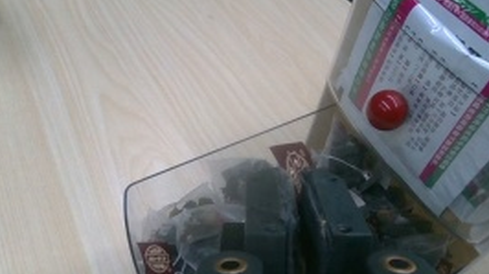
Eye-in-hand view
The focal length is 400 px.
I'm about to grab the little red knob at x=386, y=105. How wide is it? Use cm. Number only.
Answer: 1.6
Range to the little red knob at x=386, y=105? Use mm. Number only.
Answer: 166
